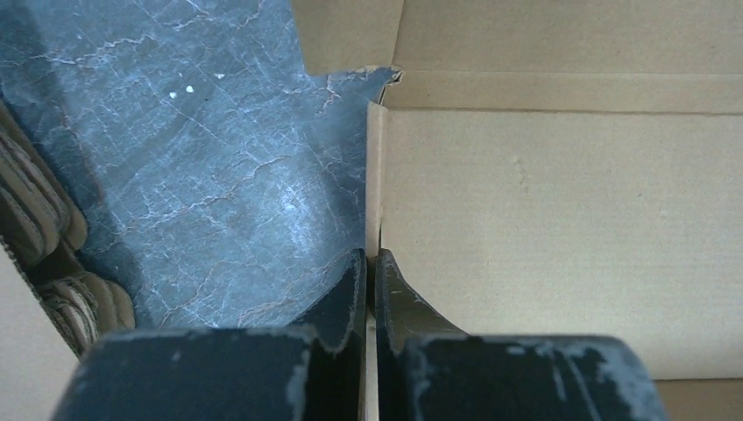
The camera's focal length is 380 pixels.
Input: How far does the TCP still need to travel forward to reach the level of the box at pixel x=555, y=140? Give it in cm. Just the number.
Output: 4.5
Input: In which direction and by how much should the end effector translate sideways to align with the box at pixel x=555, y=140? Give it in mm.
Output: right 79
